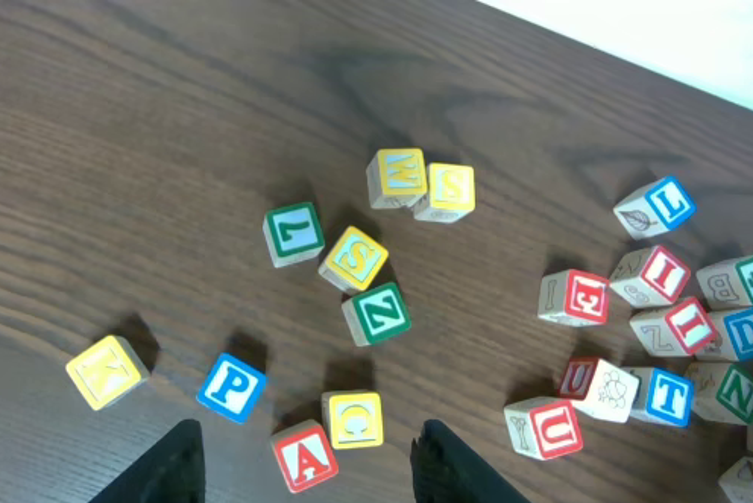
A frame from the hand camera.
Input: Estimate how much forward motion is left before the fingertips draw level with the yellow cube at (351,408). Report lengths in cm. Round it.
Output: about 15 centimeters
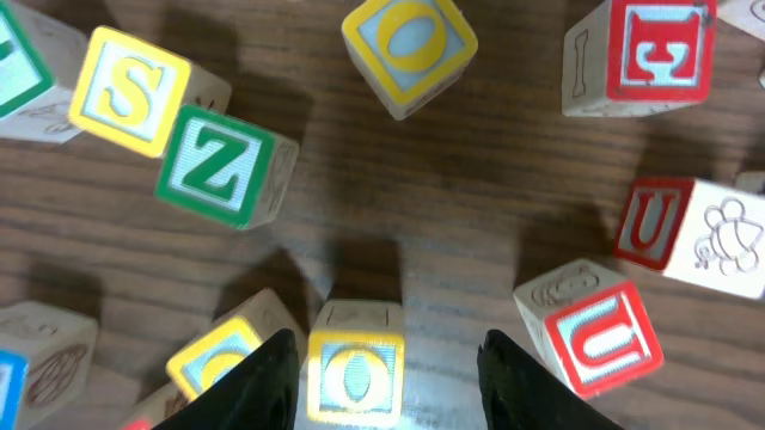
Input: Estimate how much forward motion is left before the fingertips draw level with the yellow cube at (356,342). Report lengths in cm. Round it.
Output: about 2 centimeters
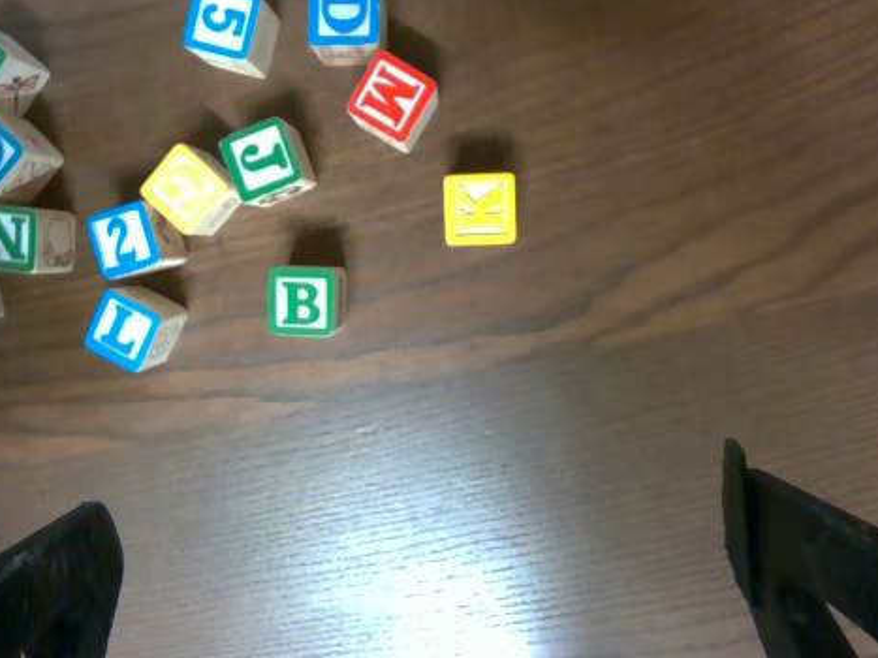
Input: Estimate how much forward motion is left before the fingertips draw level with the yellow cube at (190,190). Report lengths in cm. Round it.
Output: about 20 centimeters
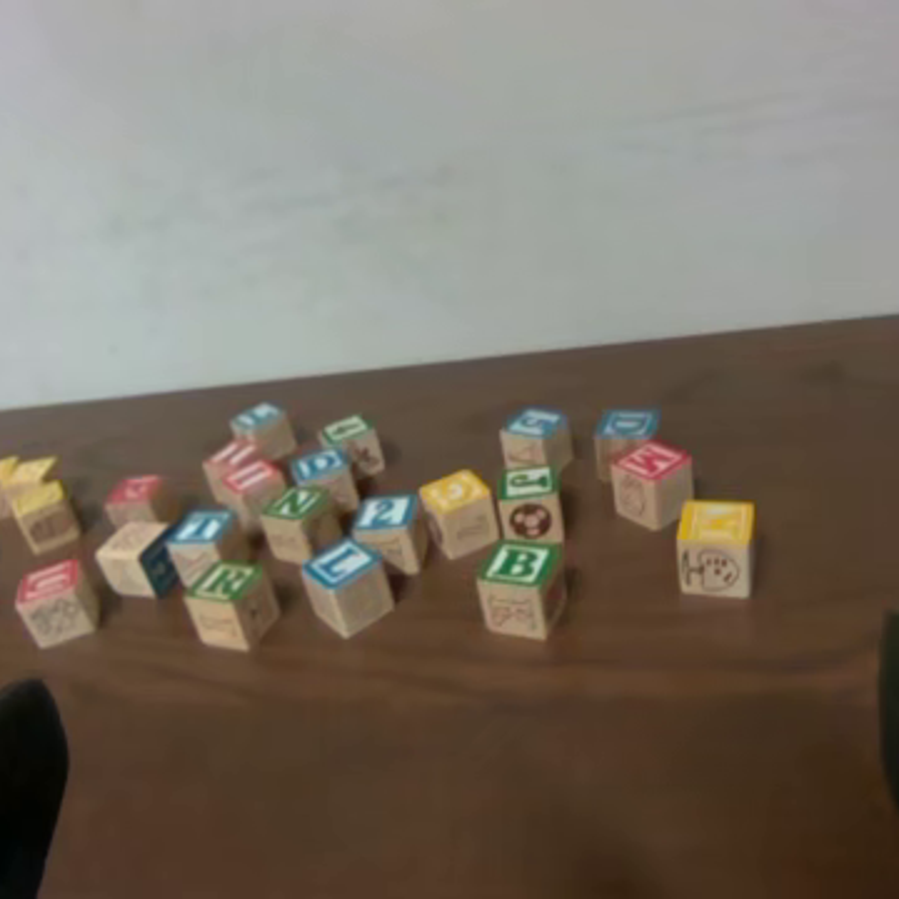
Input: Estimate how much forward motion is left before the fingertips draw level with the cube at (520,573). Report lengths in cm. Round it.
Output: about 23 centimeters
